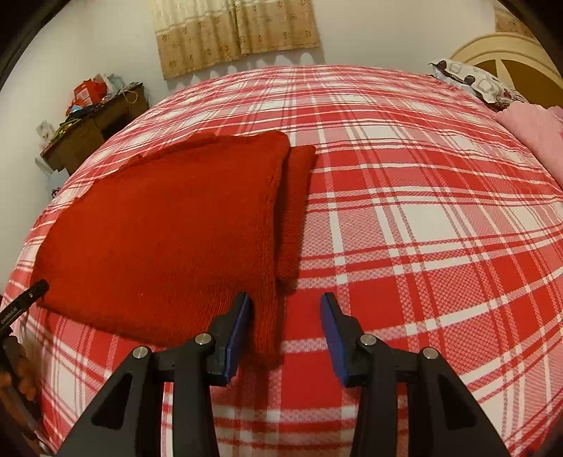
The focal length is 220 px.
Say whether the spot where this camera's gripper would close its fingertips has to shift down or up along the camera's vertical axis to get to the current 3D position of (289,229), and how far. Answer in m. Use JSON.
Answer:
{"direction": "up", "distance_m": 0.045}

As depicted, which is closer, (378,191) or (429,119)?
(378,191)

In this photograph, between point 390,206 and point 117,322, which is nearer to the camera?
point 117,322

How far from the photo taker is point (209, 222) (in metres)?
0.15

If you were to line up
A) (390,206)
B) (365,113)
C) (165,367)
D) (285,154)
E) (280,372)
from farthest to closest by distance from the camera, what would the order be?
(365,113) → (285,154) → (390,206) → (280,372) → (165,367)

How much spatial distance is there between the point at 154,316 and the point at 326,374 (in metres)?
0.11

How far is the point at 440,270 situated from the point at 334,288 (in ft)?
0.25

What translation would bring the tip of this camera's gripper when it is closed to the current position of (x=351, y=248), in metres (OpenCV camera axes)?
(0.045, -0.032, 0.013)

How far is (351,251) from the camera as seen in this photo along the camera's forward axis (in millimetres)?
140

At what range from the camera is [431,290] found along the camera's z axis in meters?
0.11

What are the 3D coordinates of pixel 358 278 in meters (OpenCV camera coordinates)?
(0.046, 0.022, 0.126)

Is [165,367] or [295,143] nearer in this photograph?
[165,367]

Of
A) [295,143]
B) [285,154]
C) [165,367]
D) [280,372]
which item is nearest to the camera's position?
[165,367]

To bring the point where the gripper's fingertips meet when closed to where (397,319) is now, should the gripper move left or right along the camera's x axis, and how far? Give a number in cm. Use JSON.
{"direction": "right", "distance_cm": 6.3}

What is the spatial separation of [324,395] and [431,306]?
8.1 cm

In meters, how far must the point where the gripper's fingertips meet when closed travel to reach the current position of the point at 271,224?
0.05

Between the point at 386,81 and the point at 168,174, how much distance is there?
0.71 metres

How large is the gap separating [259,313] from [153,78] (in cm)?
253.1

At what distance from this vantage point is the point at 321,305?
4.37 inches

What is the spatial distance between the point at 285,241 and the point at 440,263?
11.2cm

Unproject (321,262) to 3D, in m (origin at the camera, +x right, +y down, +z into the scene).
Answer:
(0.024, 0.013, 0.138)

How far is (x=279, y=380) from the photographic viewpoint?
95 mm

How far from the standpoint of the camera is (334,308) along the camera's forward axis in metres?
0.10

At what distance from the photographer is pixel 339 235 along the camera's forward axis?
15.0 centimetres

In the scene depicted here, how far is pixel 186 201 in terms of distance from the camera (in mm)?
177

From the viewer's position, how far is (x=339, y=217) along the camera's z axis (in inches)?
6.33

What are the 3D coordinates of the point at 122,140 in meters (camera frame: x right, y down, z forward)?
(-0.454, -0.288, 0.432)
